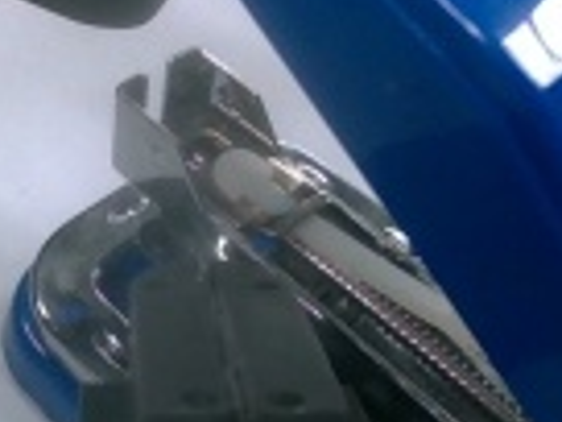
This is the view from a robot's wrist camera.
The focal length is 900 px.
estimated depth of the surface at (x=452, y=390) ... 0.10 m
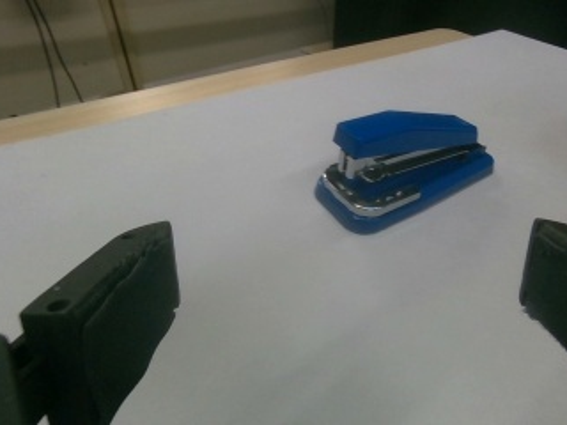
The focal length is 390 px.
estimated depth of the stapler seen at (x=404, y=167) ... 0.24 m
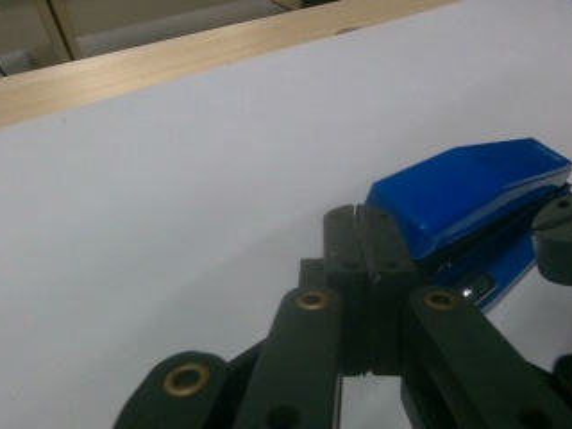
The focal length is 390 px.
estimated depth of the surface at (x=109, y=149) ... 0.21 m
